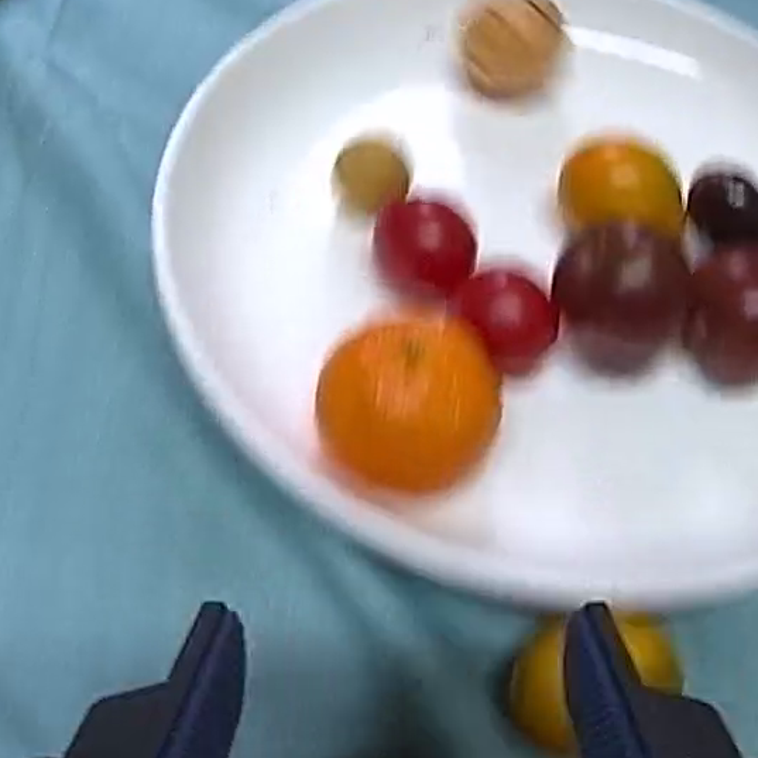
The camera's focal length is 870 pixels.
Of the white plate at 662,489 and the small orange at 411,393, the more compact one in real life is the small orange.
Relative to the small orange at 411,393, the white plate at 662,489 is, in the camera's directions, 7 centimeters right, 3 centimeters down and 3 centimeters forward.
